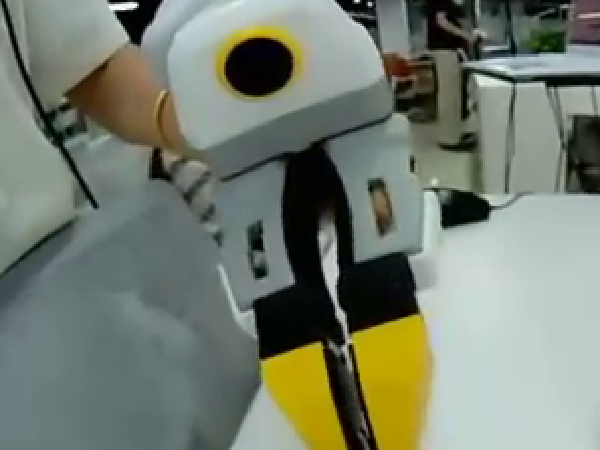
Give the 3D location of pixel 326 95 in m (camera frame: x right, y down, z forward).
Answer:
(0.008, -0.045, 0.144)

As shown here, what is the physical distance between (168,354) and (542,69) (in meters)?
0.551

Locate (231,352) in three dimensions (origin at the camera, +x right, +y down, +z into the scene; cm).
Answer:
(-5.3, 9.2, 30.5)

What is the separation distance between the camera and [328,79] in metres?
0.139

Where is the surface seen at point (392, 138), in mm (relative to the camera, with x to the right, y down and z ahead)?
(32, -32, 152)

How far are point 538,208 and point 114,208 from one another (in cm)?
44.4

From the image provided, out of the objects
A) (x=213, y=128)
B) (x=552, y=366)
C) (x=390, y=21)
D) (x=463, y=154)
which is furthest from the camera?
(x=390, y=21)

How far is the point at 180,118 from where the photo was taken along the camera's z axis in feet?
0.492

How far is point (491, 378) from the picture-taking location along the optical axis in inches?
9.32

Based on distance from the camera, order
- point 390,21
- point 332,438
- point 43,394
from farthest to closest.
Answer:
point 390,21, point 43,394, point 332,438

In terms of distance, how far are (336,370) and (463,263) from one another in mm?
291

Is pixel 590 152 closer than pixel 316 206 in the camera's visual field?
No

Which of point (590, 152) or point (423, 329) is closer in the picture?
point (423, 329)

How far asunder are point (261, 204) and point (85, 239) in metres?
0.171

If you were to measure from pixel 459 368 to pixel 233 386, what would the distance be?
16.2 centimetres

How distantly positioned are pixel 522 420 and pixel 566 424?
0.027 meters

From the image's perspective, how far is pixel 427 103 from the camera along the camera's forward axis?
4570 mm

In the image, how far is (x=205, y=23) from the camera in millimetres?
128

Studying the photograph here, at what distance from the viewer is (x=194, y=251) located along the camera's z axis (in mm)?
320

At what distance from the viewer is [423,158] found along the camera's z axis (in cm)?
341.7

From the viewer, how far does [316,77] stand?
13.7cm

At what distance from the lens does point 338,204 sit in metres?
0.157

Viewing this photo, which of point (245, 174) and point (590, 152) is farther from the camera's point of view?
point (590, 152)
